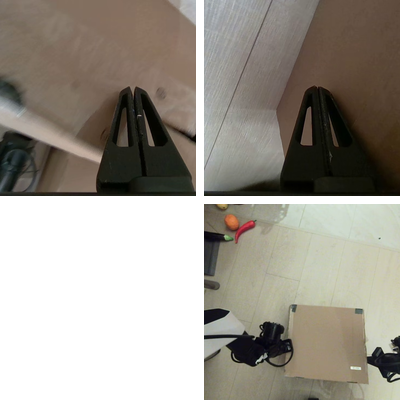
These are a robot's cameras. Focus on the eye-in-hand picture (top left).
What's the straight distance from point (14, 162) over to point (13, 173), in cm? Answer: 2.4 cm
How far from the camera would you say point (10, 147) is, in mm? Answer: 384 mm
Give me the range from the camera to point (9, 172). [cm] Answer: 37.7 cm
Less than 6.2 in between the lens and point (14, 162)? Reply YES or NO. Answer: NO
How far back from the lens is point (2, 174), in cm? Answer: 37.5 cm
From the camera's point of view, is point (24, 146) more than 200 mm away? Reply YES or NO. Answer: YES
